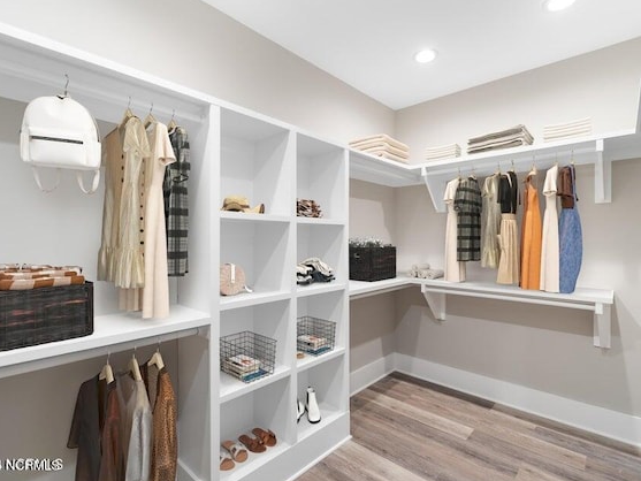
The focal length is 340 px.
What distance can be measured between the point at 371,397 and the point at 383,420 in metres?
0.36

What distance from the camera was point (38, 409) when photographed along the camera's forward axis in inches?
54.4

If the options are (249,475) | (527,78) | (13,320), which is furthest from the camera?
(527,78)

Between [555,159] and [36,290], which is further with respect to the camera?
[555,159]

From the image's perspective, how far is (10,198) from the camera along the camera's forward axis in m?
1.31

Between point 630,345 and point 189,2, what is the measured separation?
130 inches

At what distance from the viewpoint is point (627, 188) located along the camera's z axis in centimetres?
212

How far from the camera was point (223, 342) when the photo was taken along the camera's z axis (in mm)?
1897

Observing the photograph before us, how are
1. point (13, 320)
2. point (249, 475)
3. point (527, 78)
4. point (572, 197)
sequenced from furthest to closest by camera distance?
point (527, 78) > point (572, 197) > point (249, 475) > point (13, 320)

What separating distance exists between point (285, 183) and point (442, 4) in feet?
4.26

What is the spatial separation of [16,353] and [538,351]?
2968mm

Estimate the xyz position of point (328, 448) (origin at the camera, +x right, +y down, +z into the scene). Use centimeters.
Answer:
(5, 124, 202)

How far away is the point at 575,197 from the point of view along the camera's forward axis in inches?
82.7

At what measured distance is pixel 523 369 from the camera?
2555 mm

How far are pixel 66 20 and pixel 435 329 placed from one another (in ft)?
10.3

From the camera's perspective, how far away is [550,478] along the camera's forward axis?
1.79m

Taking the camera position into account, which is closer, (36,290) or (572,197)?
(36,290)

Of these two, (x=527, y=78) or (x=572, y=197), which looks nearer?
(x=572, y=197)

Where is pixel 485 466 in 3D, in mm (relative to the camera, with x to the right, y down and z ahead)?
(932, 1278, 1886)

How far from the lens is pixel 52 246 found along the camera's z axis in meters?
1.41

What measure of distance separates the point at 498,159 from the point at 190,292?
2153 mm

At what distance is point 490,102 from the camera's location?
107 inches

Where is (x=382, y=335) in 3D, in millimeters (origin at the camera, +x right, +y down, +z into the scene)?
(586, 892, 3160)
